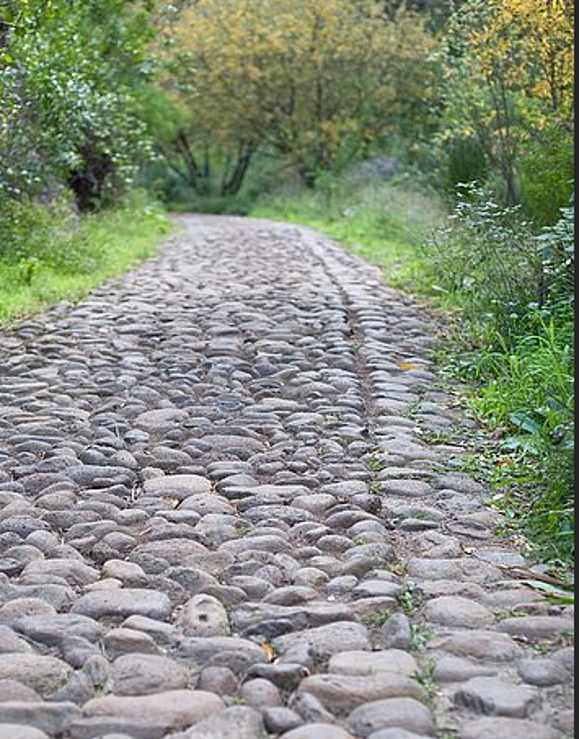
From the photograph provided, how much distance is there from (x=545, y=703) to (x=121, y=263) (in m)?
12.1

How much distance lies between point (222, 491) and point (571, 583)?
1.68 meters

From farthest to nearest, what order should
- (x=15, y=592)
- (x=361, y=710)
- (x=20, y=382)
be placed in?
(x=20, y=382) > (x=15, y=592) > (x=361, y=710)

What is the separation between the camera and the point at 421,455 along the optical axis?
5.58 meters

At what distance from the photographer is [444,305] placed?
34.2 feet

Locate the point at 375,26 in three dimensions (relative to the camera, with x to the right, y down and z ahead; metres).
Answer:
(2.16, -8.55, 29.39)

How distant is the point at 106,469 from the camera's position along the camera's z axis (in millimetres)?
5314

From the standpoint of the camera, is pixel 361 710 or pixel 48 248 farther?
pixel 48 248

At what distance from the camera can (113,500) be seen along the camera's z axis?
16.0 feet

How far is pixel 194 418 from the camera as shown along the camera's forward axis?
20.8ft

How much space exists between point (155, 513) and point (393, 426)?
179 cm

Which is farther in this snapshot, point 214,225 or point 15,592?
point 214,225

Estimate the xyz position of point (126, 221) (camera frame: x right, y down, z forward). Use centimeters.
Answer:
(-275, -250, 1992)

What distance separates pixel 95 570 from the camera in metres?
4.09

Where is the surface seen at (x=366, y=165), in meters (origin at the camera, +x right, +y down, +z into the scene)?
(1.89, -5.02, 29.00)

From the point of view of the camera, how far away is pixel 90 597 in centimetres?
380

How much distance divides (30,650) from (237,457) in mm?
2243

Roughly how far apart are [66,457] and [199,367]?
2.33 metres

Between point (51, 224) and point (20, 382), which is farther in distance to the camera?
point (51, 224)

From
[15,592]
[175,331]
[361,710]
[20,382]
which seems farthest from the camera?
[175,331]

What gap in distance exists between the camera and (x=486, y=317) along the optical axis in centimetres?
838

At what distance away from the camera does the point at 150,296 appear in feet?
38.4

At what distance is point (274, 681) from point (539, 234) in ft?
20.6
